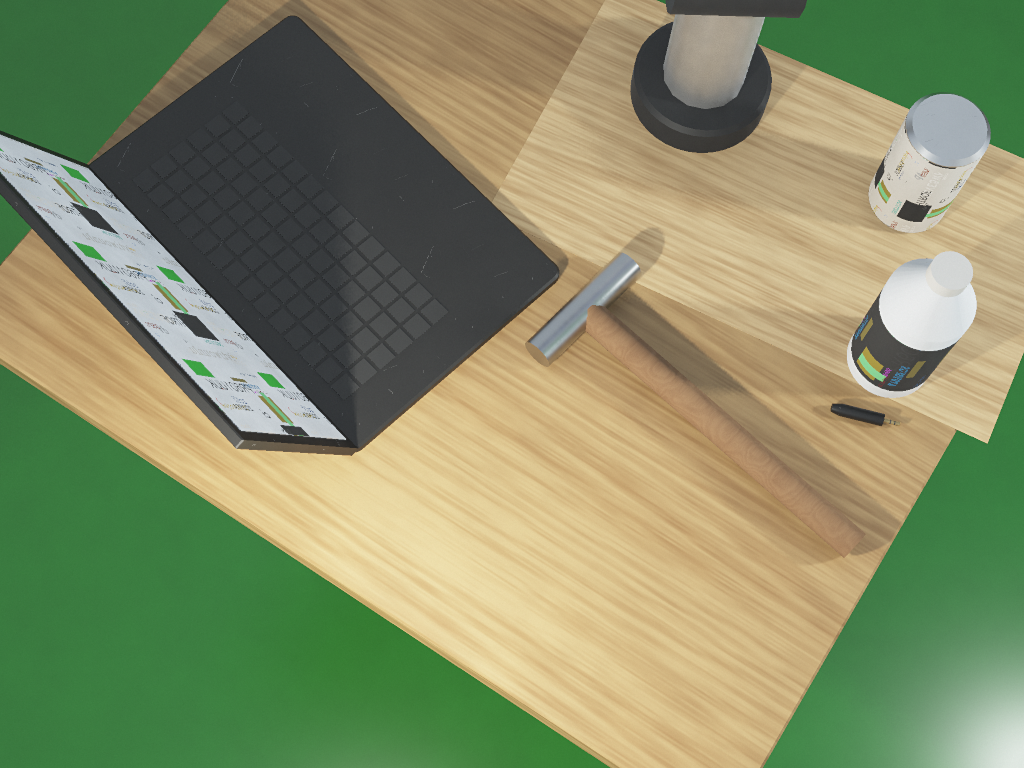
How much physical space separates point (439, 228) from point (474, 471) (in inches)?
8.15

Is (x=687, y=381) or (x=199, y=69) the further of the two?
(x=199, y=69)

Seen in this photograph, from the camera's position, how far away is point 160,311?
1074 mm

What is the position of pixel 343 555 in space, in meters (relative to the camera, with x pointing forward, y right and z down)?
(1.164, -0.128, 0.131)

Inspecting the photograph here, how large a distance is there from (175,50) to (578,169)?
1.220 m

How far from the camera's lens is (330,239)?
48.98 inches

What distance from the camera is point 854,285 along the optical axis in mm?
1259

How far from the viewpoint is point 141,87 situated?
2.293 metres

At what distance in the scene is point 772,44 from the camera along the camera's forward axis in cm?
236.0

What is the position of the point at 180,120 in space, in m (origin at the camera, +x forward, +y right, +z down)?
(1.278, -0.278, -0.221)

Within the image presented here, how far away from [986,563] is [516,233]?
1.109 metres

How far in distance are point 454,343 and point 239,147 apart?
0.823ft

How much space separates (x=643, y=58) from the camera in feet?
4.227

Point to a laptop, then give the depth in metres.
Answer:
[285, 247], 1.240 metres

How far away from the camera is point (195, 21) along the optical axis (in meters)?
2.337

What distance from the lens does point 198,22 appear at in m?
2.337

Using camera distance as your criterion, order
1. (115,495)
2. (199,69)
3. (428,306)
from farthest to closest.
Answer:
(115,495)
(199,69)
(428,306)

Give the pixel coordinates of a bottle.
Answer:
(913, 324)

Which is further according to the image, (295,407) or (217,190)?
(217,190)
